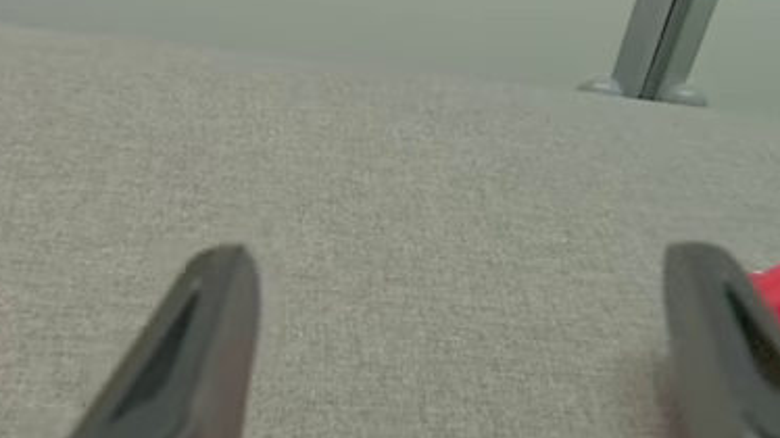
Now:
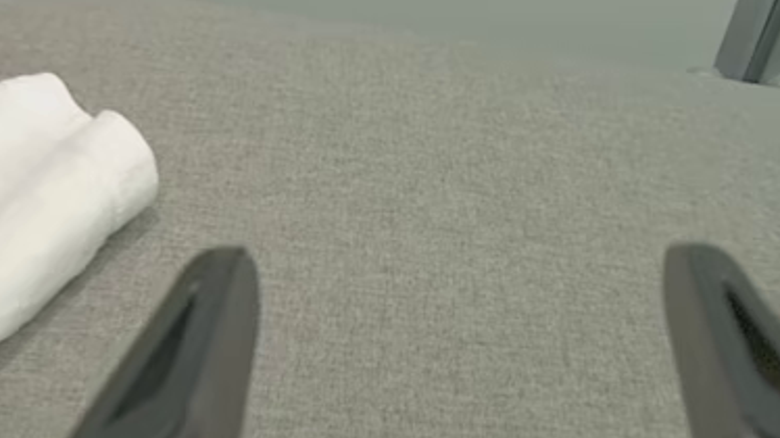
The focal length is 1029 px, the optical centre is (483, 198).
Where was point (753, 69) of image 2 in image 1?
[650, 83]
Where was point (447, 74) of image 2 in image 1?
[314, 103]
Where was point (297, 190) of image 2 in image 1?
[137, 240]
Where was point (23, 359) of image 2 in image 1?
out of view
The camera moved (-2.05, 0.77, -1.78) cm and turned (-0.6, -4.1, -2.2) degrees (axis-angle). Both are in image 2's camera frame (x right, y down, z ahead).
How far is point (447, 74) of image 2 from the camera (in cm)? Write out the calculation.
Same point in image 1: (314, 103)
Lens distortion: small
With the camera's turn undone = (314, 103) rotated by (0.6, 4.1, 2.2) degrees = (393, 88)
Shift in x = 393 - 447 = -54 px
Pixels from centre = 393 - 483 = -90 px
Depth = (focal length * move right - pixels from centre * move ahead) / shift = (1029 * (-2.05) - (-90) * (-1.78)) / (-54) = (-2109.45 - 160.2) / (-54) = -2269.65 / (-54) = 42.0 cm
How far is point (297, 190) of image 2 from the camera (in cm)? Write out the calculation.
Same point in image 1: (137, 240)
Lens distortion: small
With the camera's turn undone = (137, 240) rotated by (0.6, 4.1, 2.2) degrees = (216, 217)
Shift in x = 216 - 297 = -81 px
Pixels from centre = 216 - 483 = -267 px
Depth = (focal length * move right - pixels from centre * move ahead) / shift = (1029 * (-2.05) - (-267) * (-1.78)) / (-81) = (-2109.45 - 475.26) / (-81) = -2584.71 / (-81) = 31.9 cm
